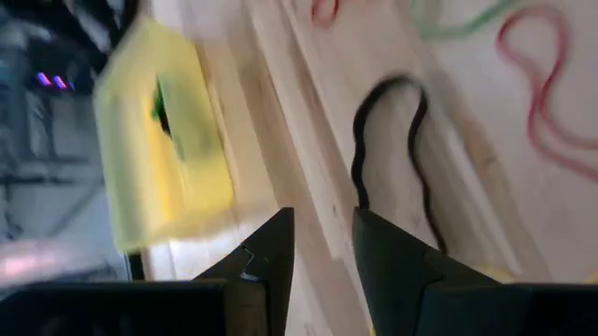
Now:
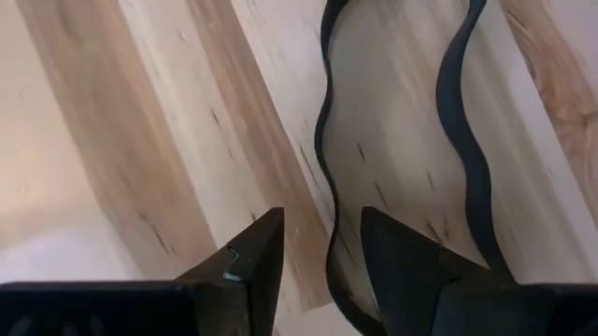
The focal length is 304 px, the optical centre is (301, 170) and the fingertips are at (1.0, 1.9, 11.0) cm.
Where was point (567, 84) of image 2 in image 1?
[477, 142]
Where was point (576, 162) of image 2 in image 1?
[483, 184]
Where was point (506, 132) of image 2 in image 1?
[448, 168]
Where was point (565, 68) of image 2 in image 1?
[476, 133]
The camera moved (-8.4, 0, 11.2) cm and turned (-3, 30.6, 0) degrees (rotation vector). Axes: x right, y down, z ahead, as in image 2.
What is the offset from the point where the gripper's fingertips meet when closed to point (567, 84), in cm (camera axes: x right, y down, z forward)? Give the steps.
Same point in image 1: (477, 142)
Lens distortion: small
With the camera's turn undone = (477, 142) rotated by (3, -30.6, 0) degrees = (299, 130)
Disparity in x = 299 - 567 = -268 px
Pixels from centre = 299 - 301 = -2 px
Depth = (focal length × move right - pixels from centre × move ahead) / disparity = (304 × (-8.4) - (-2) × 11.2) / (-268) = (-2553.6 - (-22.4)) / (-268) = -2531.2 / (-268) = 9.4 cm
Right of the camera = (x - centre x) × depth / focal length = (567 - 301) × 9.4 / 304 = 8.2 cm
Down from the camera = (y - centre y) × depth / focal length = (84 - 170) × 9.4 / 304 = -2.7 cm
Offset = (right, down, depth) - fingertips = (8.2, -2.7, 9.4) - (1.0, 1.9, 11.0) = (7.2, -4.6, -1.6) cm
Between the fingers? no
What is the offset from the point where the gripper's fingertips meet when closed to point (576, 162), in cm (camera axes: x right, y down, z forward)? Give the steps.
Same point in image 1: (483, 184)
Lens distortion: small
With the camera's turn undone = (483, 184) rotated by (3, -30.6, 0) degrees = (303, 167)
Disparity in x = 303 - 576 = -273 px
Pixels from centre = 303 - 301 = 2 px
Depth = (focal length × move right - pixels from centre × move ahead) / disparity = (304 × (-8.4) - 2 × 11.2) / (-273) = (-2553.6 - 22.4) / (-273) = -2576 / (-273) = 9.4 cm
Right of the camera = (x - centre x) × depth / focal length = (576 - 301) × 9.4 / 304 = 8.5 cm
Down from the camera = (y - centre y) × depth / focal length = (162 - 170) × 9.4 / 304 = -0.2 cm
Offset = (right, down, depth) - fingertips = (8.5, -0.2, 9.4) - (1.0, 1.9, 11.0) = (7.5, -2.1, -1.6) cm
Between the fingers? no
